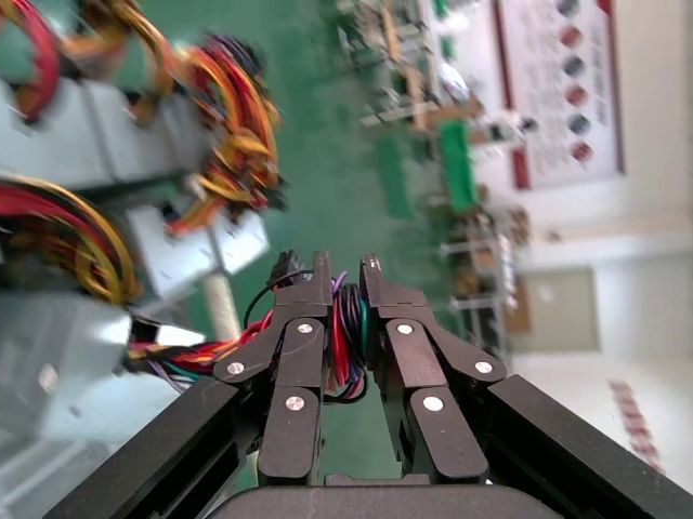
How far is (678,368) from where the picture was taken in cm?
634.2

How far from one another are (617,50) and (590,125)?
2.720 ft

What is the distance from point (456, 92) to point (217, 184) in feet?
11.558

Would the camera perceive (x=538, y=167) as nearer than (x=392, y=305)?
No

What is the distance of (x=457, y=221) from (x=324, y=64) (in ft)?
11.040

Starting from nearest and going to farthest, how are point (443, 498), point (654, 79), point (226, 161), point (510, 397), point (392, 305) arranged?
point (443, 498)
point (510, 397)
point (392, 305)
point (226, 161)
point (654, 79)

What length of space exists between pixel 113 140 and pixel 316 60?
2.887m

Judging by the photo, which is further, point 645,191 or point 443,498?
point 645,191

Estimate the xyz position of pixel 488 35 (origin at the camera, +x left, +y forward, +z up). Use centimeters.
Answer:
(-161.4, 551.6, 256.6)

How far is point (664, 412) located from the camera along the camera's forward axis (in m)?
5.867

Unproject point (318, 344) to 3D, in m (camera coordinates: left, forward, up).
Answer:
(0.007, 0.109, -0.020)

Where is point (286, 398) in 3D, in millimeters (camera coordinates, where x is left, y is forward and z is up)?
(12, 90, -27)

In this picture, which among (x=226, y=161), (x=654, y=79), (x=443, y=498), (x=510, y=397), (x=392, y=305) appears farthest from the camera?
(x=654, y=79)

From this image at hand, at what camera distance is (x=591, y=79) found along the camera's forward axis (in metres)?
5.591

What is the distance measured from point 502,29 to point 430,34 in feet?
9.304

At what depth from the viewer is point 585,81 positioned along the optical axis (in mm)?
5605

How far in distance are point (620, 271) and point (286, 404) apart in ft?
23.219

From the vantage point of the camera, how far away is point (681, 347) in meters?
6.454

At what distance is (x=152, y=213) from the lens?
1.090 ft

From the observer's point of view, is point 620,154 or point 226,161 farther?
point 620,154

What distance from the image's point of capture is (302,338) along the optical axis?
111 millimetres

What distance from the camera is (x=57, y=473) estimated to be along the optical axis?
1.210 feet

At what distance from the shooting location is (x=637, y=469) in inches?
3.03
